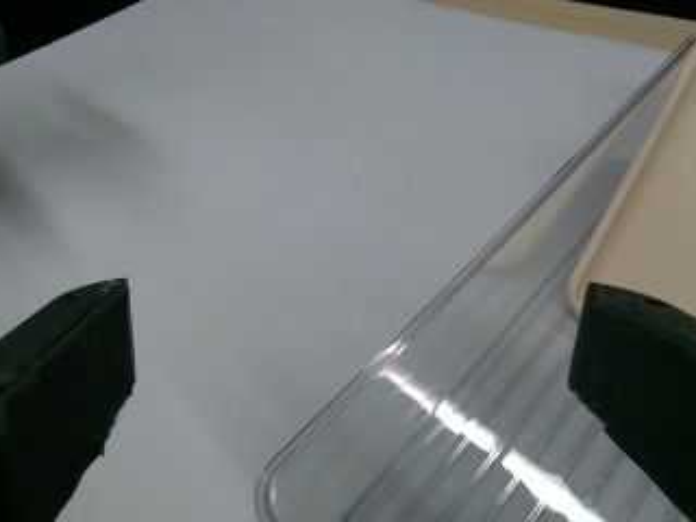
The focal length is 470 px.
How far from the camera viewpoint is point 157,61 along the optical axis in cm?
41.5

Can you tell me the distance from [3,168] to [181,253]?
203 mm

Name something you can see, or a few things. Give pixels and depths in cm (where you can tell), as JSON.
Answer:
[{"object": "clear tray", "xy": [451, 433]}, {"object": "beige phone case", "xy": [692, 218], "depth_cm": 20.8}]

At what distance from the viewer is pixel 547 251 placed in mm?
229

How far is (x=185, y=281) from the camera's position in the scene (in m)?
0.247

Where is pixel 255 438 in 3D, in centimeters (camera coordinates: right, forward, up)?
(-3.8, 18.9, -7.2)

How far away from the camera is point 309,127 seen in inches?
12.55

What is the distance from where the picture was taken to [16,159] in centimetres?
34.8

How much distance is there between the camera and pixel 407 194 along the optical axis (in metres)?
0.265

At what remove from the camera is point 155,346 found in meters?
0.223

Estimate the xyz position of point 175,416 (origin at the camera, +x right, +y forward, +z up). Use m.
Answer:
(-0.075, 0.199, -0.068)

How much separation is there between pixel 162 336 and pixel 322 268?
0.285ft

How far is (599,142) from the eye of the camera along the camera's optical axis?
0.270m

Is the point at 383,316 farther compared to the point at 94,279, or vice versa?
the point at 94,279

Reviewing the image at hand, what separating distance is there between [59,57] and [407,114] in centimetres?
38.1

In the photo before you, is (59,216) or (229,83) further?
(229,83)

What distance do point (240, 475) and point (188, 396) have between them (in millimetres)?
44

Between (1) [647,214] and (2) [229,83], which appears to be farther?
(2) [229,83]
